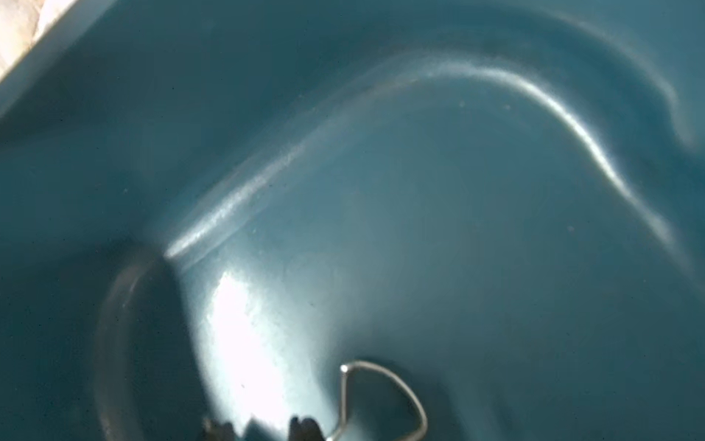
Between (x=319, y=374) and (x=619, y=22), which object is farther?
(x=319, y=374)

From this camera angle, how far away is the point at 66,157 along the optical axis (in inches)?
3.20

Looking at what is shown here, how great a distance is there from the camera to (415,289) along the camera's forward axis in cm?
11.4

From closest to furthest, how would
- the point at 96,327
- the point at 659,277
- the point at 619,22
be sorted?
the point at 619,22, the point at 659,277, the point at 96,327

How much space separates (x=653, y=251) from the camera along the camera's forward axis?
10.4cm

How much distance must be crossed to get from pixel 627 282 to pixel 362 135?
0.185ft

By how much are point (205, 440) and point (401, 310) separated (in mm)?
48

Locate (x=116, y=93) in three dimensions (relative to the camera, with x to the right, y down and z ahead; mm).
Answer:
(-39, -20, 75)

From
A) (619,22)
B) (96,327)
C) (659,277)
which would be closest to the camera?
(619,22)

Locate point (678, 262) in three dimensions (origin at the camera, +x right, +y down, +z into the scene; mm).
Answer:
(57, 6, 103)

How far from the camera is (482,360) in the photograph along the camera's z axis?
0.111m

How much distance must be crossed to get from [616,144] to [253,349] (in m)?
0.087

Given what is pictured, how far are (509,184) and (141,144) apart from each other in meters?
0.075

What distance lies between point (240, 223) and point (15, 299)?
0.176ft

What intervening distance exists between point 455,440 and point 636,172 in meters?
0.060

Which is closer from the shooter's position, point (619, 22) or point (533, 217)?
point (619, 22)

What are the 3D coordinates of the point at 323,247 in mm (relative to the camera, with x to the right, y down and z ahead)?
(-8, 5, 118)

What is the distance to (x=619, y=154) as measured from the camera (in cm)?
10.2

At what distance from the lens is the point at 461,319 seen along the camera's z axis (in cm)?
11.2

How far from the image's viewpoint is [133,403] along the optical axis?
13.0 centimetres

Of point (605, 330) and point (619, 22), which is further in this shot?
point (605, 330)

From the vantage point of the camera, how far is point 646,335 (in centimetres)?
10.4

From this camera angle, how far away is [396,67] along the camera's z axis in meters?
0.108
